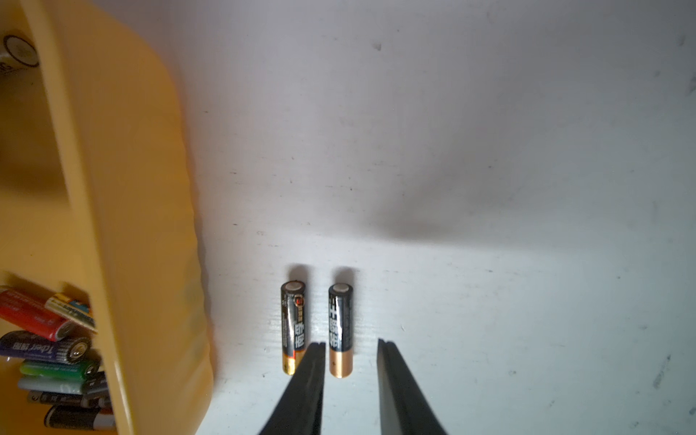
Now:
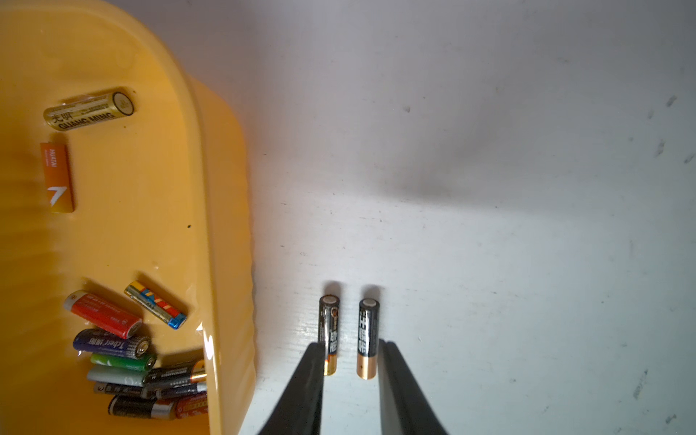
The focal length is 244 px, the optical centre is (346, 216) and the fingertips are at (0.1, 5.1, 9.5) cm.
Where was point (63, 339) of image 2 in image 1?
out of view
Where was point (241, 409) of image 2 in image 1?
[192, 416]
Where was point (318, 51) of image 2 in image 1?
out of view
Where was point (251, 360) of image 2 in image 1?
[203, 361]
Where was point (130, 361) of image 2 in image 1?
[63, 367]
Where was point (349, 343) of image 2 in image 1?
[321, 336]
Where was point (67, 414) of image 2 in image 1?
out of view
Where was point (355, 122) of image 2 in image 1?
[313, 66]
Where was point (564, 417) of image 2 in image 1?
[572, 411]
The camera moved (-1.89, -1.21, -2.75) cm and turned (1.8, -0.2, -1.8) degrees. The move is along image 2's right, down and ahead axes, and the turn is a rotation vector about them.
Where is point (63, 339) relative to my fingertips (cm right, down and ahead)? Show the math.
Same point in image 1: out of view, so can't triangulate
Estimated depth ≈ 17.8 cm
Right of the camera ≈ -20.7 cm
Down from the camera ≈ 8.4 cm
Offset = (right, down, depth) - fingertips = (-20.7, 8.4, 17.8) - (0.1, 5.1, 9.5) = (-20.8, 3.3, 8.3) cm
Would closing now pinch that exact spot? no
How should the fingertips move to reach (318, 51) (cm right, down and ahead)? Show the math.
Same point in image 1: out of view, so can't triangulate
Estimated depth ≈ 14.6 cm
Right of the camera ≈ -1.7 cm
Down from the camera ≈ -9.2 cm
Offset = (right, down, depth) - fingertips = (-1.7, -9.2, 14.6) - (0.1, 5.1, 9.5) = (-1.8, -14.3, 5.1) cm
Would closing now pinch that exact spot? no
